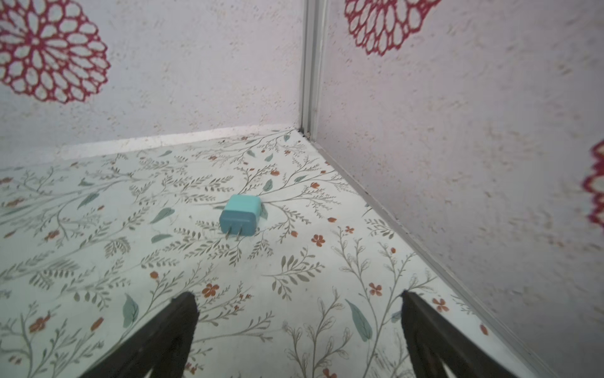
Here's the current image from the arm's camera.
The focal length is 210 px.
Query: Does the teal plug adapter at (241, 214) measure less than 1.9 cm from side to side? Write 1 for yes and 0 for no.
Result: 0
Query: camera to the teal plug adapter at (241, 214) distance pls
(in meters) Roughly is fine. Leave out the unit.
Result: 0.25
